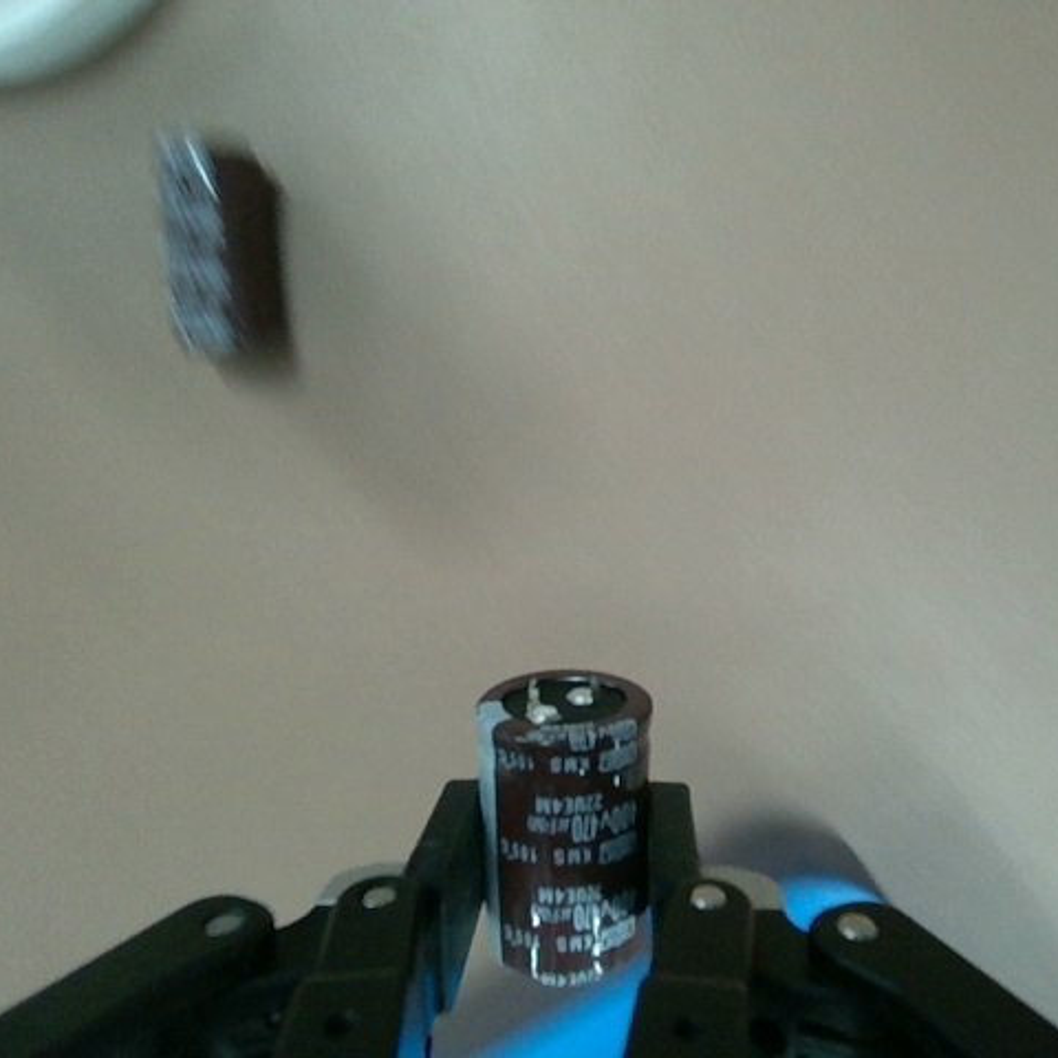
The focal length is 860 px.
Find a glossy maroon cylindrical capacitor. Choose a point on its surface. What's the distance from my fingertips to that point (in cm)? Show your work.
Where the fingertips would meet: pixel (564, 861), depth: about 16.4 cm
Glossy maroon cylindrical capacitor: pixel (563, 823), depth: about 13.4 cm
Ahead = object depth - fingertip depth = 13.4 - 16.4 = -3.0 cm
Right of the fingertips: about 0.2 cm
Down from the fingertips: about -1.8 cm
Straight-line distance = sqrt(ahead^2 + right^2 + down^2) = sqrt((-3.0)^2 + 0.2^2 + (-1.8)^2) = 3.5 cm
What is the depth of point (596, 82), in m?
0.272
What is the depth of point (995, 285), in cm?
27.9
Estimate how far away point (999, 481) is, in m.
0.291
